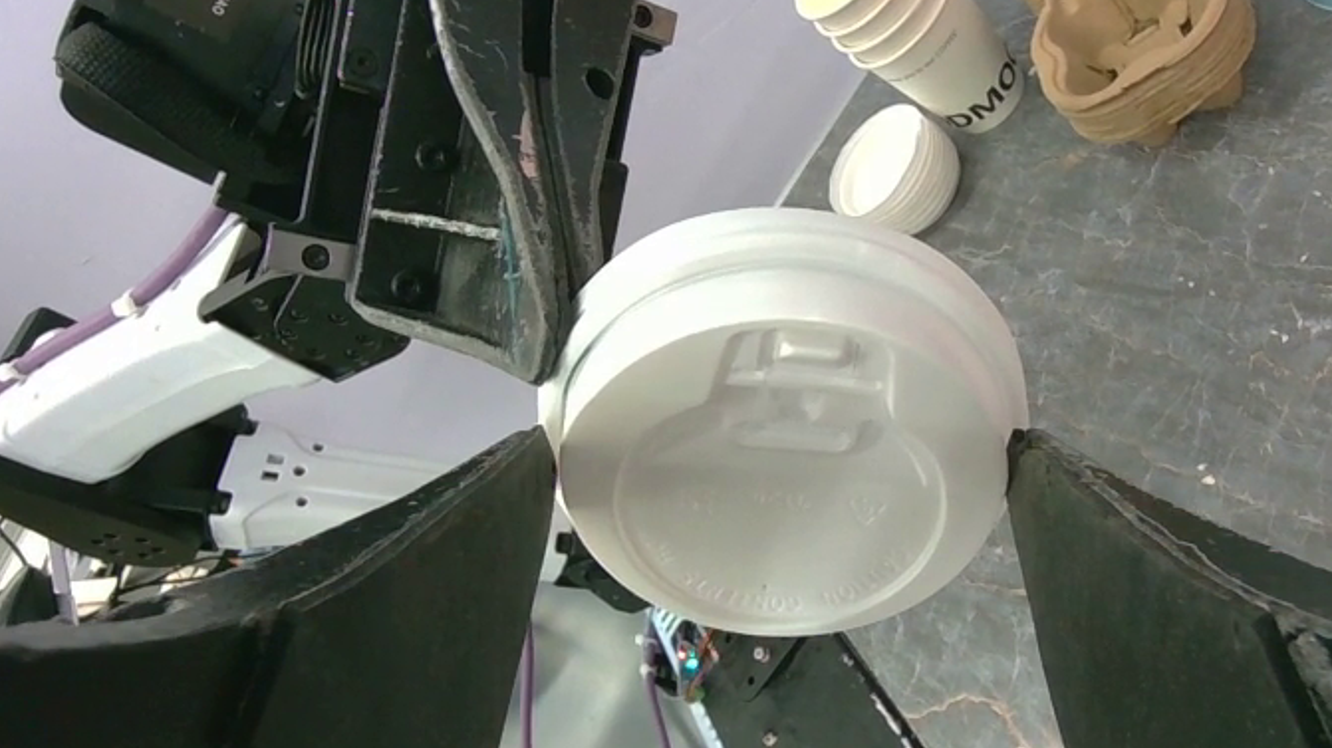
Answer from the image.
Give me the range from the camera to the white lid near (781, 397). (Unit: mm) 138 mm
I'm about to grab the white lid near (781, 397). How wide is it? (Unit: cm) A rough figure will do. 8 cm
